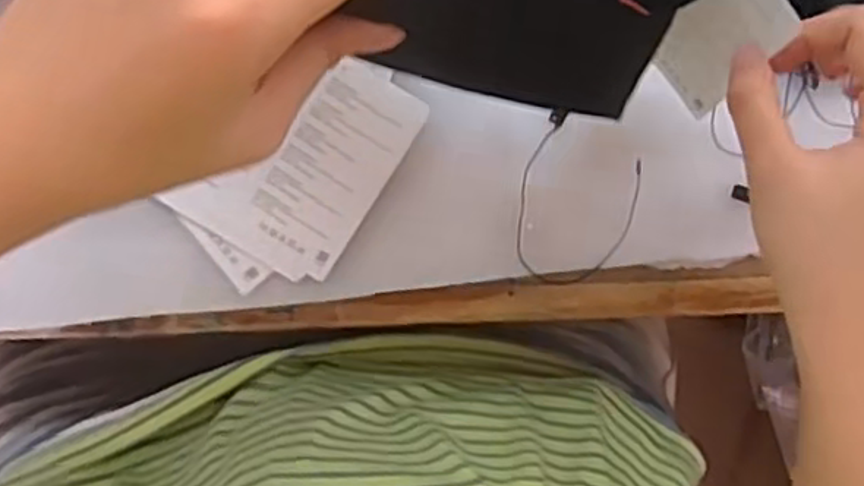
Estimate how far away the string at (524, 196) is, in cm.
41.7
